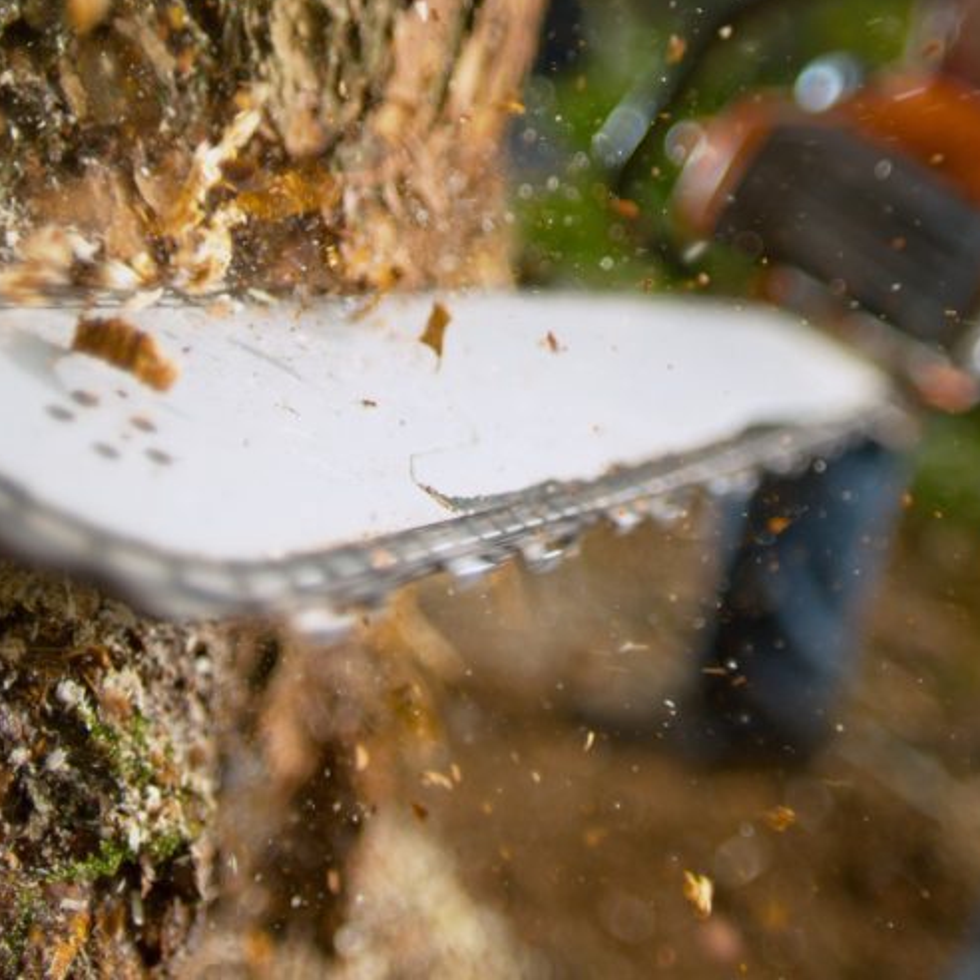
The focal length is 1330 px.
<question>How far does the camera sit from the flying wood chip at x=124, y=349?
1) 8.9 inches
2) 6.1 inches
3) 4.1 inches
4) 13.2 inches</question>
<answer>4</answer>
<question>How far does the camera sit from the surface at x=12, y=638?
1) 8.7 inches
2) 33.4 inches
3) 13.7 inches
4) 21.4 inches</question>
<answer>3</answer>
<question>How far does the camera sit from the surface at x=825, y=666?
1) 45.0 inches
2) 27.3 inches</question>
<answer>2</answer>
<question>How far does the camera sit from the surface at x=46, y=644?
1) 6.5 inches
2) 13.9 inches</question>
<answer>2</answer>
<question>How far does the camera sit from the surface at x=156, y=208?
1) 24.0 inches
2) 52.4 inches
3) 35.4 inches
4) 16.2 inches</question>
<answer>4</answer>
<question>Estimate the true distance between the flying wood chip at x=124, y=349 and the surface at x=46, y=644.
1) 2.1 inches
2) 3.3 inches</question>
<answer>2</answer>
<question>What distance separates the surface at x=12, y=638 from the surface at x=156, y=208?
1) 9.3 inches
2) 5.6 inches
3) 3.3 inches
4) 15.7 inches</question>
<answer>2</answer>
